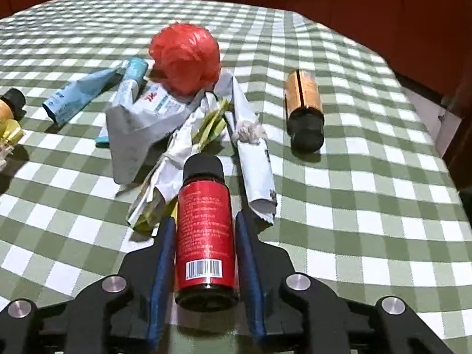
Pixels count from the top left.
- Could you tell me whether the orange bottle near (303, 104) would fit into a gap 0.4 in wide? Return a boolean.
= False
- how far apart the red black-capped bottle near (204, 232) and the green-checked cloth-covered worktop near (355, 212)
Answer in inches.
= 3.5
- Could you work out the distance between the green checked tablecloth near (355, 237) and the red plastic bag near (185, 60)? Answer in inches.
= 6.0
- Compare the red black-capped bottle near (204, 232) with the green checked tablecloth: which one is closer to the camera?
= red black-capped bottle
